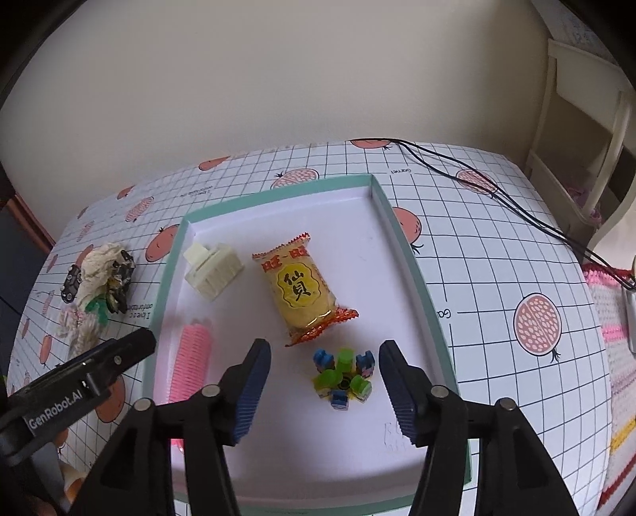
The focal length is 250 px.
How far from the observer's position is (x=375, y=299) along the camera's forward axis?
19.7cm

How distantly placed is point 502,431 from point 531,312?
0.602 feet

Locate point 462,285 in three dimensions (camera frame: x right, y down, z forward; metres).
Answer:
(0.125, 0.005, 0.194)

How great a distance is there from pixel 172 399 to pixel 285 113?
1.524 feet

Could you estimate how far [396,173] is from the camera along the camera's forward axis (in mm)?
296

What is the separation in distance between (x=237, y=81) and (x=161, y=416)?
0.49 metres

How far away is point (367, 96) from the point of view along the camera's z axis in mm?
335

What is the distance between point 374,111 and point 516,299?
38.0cm

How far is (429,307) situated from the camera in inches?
6.30

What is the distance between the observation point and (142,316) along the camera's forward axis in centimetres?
22.2

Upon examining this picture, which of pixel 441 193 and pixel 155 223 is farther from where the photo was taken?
pixel 155 223

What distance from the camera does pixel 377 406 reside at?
0.493ft

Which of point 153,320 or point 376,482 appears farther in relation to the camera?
point 153,320

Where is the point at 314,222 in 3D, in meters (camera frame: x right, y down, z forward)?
(-0.009, -0.061, 0.256)

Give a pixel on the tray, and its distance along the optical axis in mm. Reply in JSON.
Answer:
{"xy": [402, 230], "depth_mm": 196}

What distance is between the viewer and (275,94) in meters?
0.34

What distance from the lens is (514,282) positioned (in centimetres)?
18.6

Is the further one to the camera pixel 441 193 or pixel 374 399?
pixel 441 193
